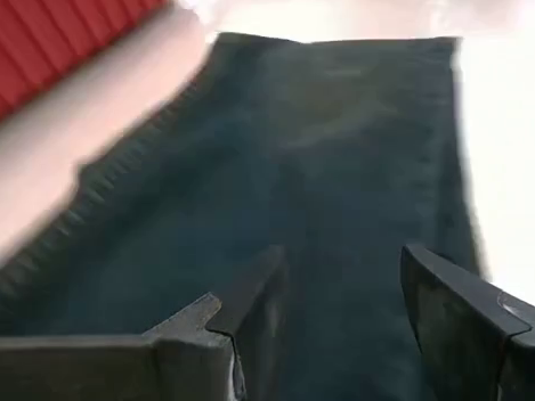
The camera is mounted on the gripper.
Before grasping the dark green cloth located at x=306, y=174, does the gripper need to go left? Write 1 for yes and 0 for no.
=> 1
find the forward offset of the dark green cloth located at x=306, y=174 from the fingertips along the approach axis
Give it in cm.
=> 15.1 centimetres
